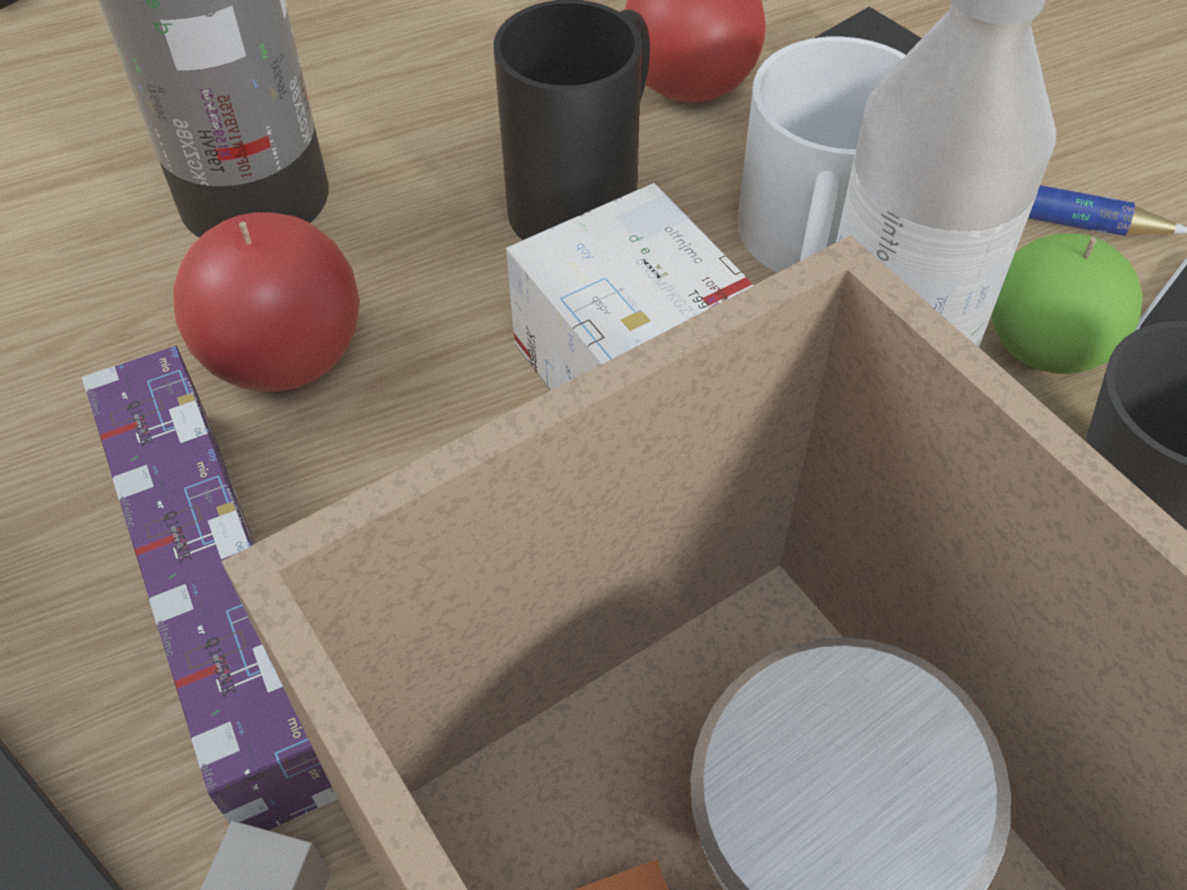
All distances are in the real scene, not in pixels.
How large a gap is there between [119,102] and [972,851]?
0.580 metres

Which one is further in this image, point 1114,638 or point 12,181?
point 12,181

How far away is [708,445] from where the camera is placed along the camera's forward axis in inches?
14.90

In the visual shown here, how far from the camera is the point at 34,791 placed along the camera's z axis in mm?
409

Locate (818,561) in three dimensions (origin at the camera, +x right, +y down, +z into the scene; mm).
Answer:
(84, 43, 455)

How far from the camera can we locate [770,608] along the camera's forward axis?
47.5cm

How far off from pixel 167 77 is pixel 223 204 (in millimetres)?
71

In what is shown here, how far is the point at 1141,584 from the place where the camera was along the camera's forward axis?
30.6 centimetres

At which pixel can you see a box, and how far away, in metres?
[199,593], 0.430 metres

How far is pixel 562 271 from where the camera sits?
50.0 centimetres

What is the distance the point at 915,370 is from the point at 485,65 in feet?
1.364

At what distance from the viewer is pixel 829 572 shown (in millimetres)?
452

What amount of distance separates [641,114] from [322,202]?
177 millimetres

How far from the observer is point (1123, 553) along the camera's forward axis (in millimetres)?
307

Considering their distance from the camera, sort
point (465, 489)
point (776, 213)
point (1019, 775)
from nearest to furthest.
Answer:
point (465, 489) → point (1019, 775) → point (776, 213)

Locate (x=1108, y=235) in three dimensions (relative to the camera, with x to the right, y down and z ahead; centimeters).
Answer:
(25.3, -10.3, 60.0)

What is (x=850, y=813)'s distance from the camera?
323 mm

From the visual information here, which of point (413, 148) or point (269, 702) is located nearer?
point (269, 702)
